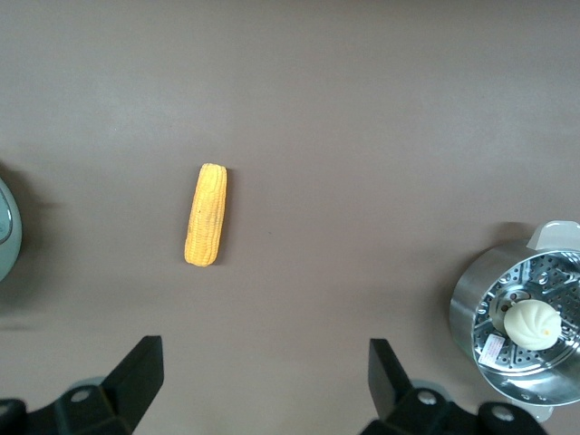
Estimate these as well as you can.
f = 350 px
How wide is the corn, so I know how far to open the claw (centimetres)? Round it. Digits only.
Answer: 5
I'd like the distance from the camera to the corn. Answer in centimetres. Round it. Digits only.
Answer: 51
